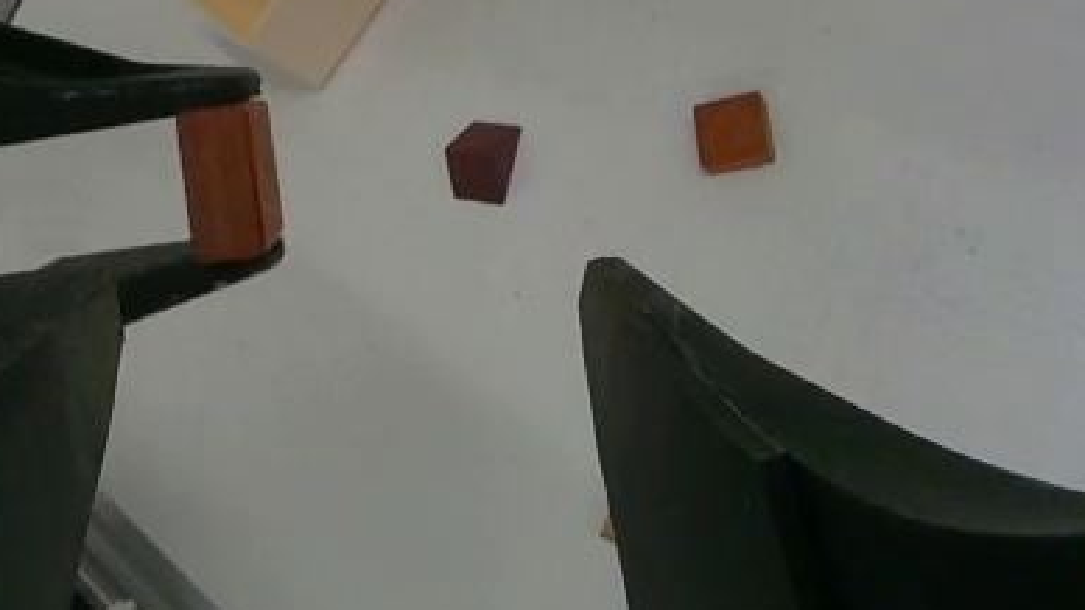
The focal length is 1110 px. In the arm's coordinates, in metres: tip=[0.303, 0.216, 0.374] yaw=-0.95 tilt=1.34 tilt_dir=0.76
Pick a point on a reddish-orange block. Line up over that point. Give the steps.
Reddish-orange block: at (225, 141)
Spot straight below the gripper: (843, 509)
Error right in the image ≈ -0.054 m
Error up in the image ≈ 0.048 m
Image right, in the arm's axes = (cos(yaw), sin(yaw)) = (cos(-0.95), sin(-0.95)) = (0.582, -0.813)
Image up, in the arm's axes = (-sin(yaw), cos(yaw)) = (0.813, 0.582)
Move = error right × image right + error up × image up = -0.054 × (0.582, -0.813) + 0.048 × (0.813, 0.582) = (0.008, 0.072) m
Target = tip + move = (0.303, 0.216) + (0.008, 0.072) = (0.311, 0.288) m
Distance to move = √(0.008² + 0.072²) = 0.072 m
Lined up before moving (within 0.02 m)? 0.072 ≥ 0.02, so no
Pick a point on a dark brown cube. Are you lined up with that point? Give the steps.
Dark brown cube: at (479, 160)
Spot straight below the gripper: (843, 509)
Error right in the image ≈ -0.137 m
Error up in the image ≈ 0.168 m
Image right, in the arm's axes = (cos(yaw), sin(yaw)) = (cos(-0.95), sin(-0.95)) = (0.582, -0.813)
Image up, in the arm's axes = (-sin(yaw), cos(yaw)) = (0.813, 0.582)
Move = error right × image right + error up × image up = -0.137 × (0.582, -0.813) + 0.168 × (0.813, 0.582) = (0.057, 0.209) m
Target = tip + move = (0.303, 0.216) + (0.057, 0.209) = (0.360, 0.425) m
Distance to move = √(0.057² + 0.209²) = 0.217 m
Lined up (within 0.02 m)? 0.217 ≥ 0.02, so no
